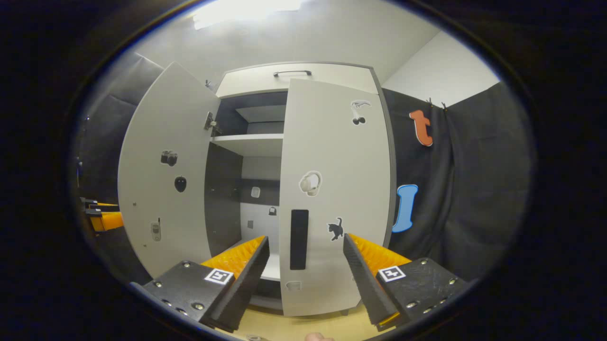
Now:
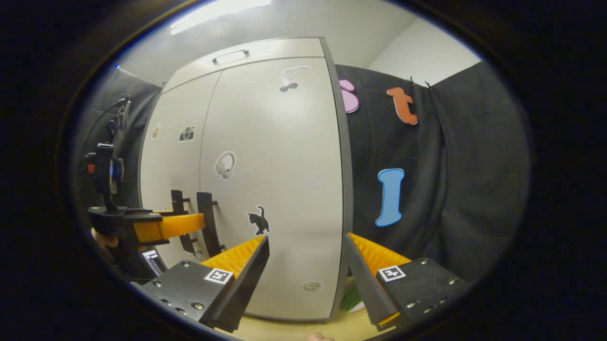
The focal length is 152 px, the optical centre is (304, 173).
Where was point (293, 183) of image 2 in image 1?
[361, 199]
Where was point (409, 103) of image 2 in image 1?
[427, 125]
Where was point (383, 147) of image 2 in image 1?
[403, 165]
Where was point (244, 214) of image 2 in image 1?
[325, 225]
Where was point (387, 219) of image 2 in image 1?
[400, 227]
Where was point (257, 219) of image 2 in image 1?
[335, 228]
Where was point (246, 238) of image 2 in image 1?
[321, 240]
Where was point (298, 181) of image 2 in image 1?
[365, 197]
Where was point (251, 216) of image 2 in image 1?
[331, 226]
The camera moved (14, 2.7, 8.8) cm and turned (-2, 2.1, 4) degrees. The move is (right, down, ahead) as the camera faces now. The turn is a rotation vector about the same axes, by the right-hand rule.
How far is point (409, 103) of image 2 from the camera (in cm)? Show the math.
Same point in image 1: (427, 125)
Lens distortion: too large to triangulate
Depth ≈ 64.0 cm
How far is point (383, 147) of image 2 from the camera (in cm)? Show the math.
Same point in image 1: (403, 165)
Lens distortion: too large to triangulate
Depth ≈ 63.6 cm
